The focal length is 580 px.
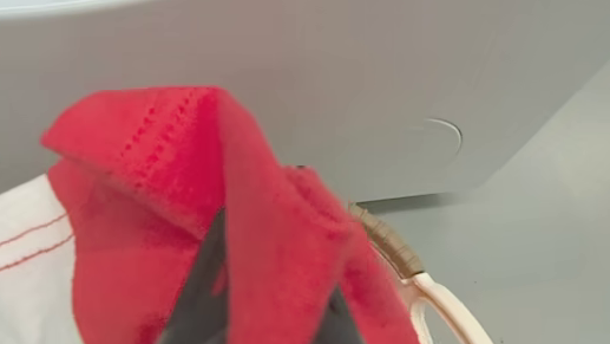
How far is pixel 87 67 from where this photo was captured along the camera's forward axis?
8.11 inches

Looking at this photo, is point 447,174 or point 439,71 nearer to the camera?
point 439,71

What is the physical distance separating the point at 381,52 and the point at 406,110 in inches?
2.28

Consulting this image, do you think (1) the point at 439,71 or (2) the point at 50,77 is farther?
(1) the point at 439,71

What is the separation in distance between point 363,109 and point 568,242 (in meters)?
0.24

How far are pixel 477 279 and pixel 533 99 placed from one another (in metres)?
0.15

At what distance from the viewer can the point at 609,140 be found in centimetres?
50.2

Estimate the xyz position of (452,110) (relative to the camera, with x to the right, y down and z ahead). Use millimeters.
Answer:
(78, -32, 304)

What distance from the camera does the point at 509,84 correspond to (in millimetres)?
293

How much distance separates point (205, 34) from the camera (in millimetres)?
204

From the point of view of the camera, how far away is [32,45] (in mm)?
188

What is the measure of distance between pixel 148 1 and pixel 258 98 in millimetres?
80

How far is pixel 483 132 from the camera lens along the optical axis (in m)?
0.34

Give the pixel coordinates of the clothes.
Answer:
(155, 150)

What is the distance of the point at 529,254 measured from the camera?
428mm

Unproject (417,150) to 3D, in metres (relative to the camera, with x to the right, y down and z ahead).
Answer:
(0.067, -0.012, 0.343)

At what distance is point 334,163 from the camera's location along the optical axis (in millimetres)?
331
